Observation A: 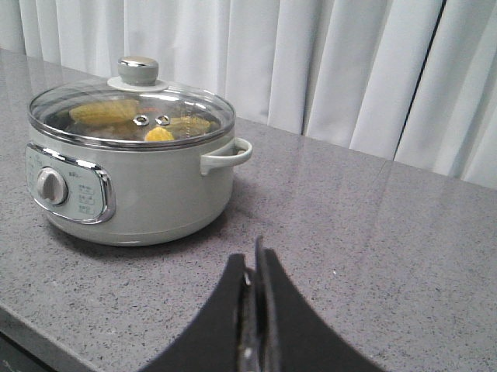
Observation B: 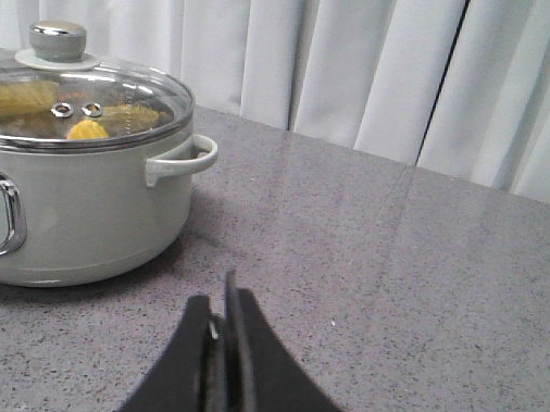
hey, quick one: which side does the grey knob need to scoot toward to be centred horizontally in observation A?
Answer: right
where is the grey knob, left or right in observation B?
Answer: left
